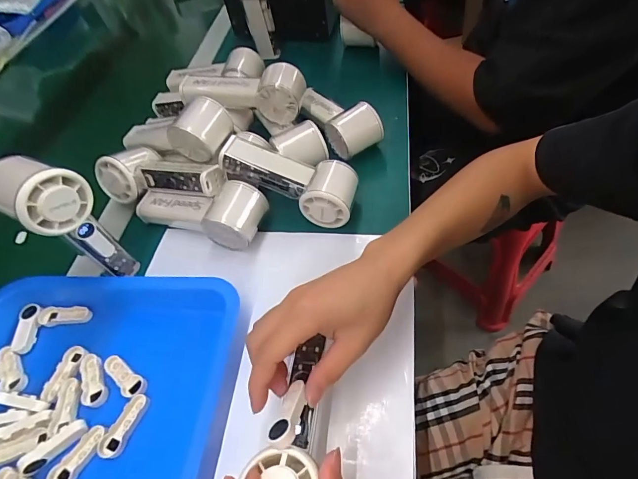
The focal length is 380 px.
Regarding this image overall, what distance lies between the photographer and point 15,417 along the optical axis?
358 mm

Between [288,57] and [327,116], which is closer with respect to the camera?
[327,116]

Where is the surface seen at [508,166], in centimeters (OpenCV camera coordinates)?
(18.5, -7.1, 34.7)

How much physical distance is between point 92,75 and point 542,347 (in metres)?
1.370

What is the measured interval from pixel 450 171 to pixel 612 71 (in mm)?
279

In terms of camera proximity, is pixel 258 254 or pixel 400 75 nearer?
pixel 258 254

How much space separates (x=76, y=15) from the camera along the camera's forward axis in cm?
109.8

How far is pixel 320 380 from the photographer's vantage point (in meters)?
0.281

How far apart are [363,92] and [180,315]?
47.1 cm

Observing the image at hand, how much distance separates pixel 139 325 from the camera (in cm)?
39.5

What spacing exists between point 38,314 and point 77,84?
1.004m

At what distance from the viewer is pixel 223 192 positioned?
434 mm

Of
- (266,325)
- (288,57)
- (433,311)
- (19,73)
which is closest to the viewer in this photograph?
(266,325)

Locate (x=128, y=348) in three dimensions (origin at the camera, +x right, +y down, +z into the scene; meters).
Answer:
(-0.181, 0.105, 0.386)

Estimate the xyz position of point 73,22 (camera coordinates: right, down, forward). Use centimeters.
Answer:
(-65.6, -58.9, 110.1)

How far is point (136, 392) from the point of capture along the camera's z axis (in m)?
0.359

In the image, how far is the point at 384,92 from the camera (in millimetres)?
625

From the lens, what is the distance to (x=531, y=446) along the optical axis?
1.268 ft

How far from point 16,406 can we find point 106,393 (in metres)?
0.073

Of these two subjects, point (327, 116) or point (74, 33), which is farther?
point (74, 33)

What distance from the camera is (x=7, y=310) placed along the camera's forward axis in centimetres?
42.4

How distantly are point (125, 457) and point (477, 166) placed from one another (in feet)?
1.342

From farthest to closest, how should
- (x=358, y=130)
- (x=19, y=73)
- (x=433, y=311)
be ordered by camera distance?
1. (x=433, y=311)
2. (x=19, y=73)
3. (x=358, y=130)
